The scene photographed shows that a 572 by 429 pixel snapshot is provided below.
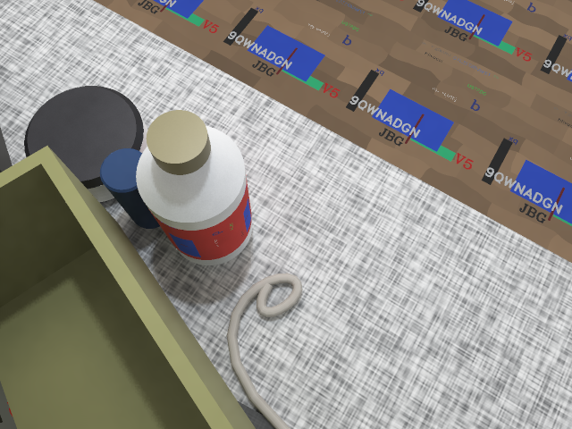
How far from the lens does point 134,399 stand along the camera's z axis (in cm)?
32.3

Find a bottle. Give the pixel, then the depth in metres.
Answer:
(196, 188), 0.259 metres

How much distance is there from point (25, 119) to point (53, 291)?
0.484 ft

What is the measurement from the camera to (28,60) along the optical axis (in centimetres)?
41.7

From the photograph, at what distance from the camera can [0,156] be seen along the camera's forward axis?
14.27 inches

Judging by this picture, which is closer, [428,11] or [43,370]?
[43,370]

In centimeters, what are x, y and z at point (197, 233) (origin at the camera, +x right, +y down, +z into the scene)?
(-5.2, 1.1, 28.9)

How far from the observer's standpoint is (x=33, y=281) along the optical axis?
34.3 centimetres

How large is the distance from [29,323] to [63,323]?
23 millimetres

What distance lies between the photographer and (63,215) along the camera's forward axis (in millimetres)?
302

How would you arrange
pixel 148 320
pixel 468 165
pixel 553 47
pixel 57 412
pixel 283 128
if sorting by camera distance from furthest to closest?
pixel 553 47 → pixel 468 165 → pixel 283 128 → pixel 57 412 → pixel 148 320

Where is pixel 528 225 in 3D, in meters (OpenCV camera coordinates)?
(0.570, 0.026, 1.161)

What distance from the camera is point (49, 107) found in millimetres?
361

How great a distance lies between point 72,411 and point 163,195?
0.542 feet

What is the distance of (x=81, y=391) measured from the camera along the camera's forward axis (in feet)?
1.062

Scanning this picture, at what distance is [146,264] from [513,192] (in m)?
1.060

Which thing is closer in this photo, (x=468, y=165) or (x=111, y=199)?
(x=111, y=199)

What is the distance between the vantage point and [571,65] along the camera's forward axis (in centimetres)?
132.2
